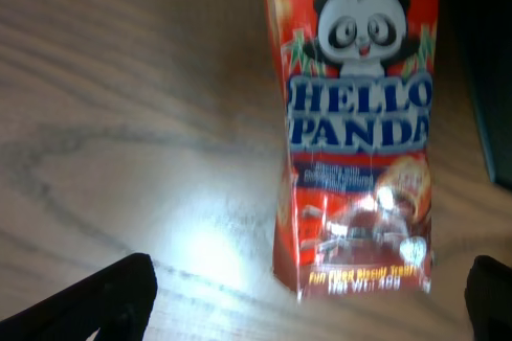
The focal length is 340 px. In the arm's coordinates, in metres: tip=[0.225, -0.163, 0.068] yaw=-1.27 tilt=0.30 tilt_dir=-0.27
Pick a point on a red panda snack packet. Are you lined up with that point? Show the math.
Red panda snack packet: pixel (353, 13)
Going straight down, the gripper lands at: (293, 231)
Gap right in the picture ≈ 0.020 m
Gap up in the picture ≈ 0.074 m
Picture right, in the arm's axes = (cos(yaw), sin(yaw)) = (cos(-1.27), sin(-1.27)) = (0.296, -0.955)
Picture up, in the arm's axes = (-sin(yaw), cos(yaw)) = (0.955, 0.296)
Move = gap right · picture right + gap up · picture up = 0.020 · (0.296, -0.955) + 0.074 · (0.955, 0.296) = (0.077, 0.003) m
Goal = tip + move = (0.225, -0.163) + (0.077, 0.003) = (0.302, -0.160) m
Distance to move = √(0.077² + 0.003²) = 0.077 m
Lined up (within 0.02 m)? 0.077 ≥ 0.02, so no
